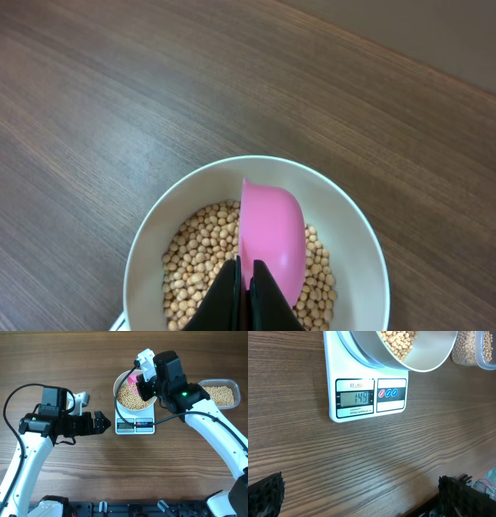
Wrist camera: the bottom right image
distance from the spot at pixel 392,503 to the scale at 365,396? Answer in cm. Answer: approx. 23.6 centimetres
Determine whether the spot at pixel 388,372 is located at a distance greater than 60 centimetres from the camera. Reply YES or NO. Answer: NO
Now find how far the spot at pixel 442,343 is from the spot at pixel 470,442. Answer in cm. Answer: approx. 41.6 centimetres
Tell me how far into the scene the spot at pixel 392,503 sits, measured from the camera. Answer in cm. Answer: approx. 35.3 centimetres
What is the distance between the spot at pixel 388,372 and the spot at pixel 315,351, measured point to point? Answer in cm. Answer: approx. 11.4 centimetres
